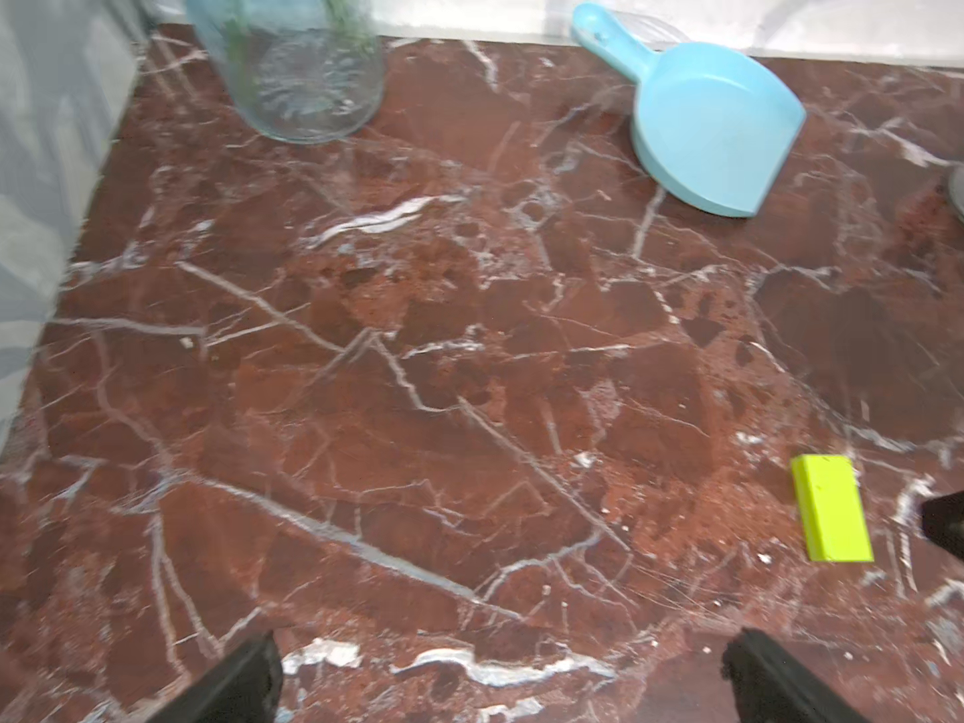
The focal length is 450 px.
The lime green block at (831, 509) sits 0.269 m from the gripper's fingertips.
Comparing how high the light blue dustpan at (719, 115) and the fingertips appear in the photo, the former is higher.
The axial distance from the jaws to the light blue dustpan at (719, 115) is 0.387 m.
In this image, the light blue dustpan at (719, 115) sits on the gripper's right.
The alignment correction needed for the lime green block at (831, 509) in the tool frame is 0.200 m to the right and 0.092 m down.
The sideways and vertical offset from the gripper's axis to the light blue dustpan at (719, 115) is 0.185 m to the right and 0.118 m up.
